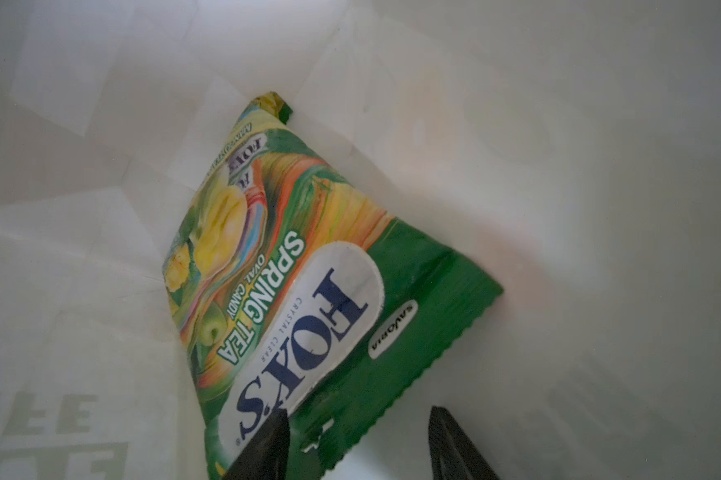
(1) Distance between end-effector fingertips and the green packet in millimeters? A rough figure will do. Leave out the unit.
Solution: 44
